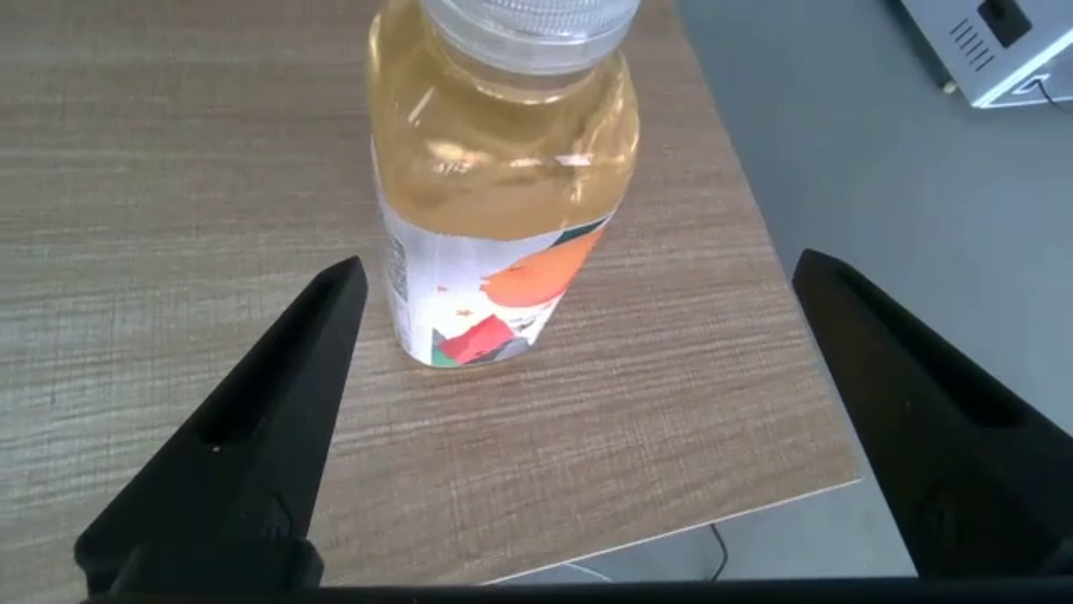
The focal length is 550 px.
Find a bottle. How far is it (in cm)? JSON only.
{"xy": [505, 101], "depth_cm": 11.6}
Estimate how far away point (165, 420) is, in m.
0.21
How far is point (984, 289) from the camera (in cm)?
139.4
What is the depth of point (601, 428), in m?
0.24
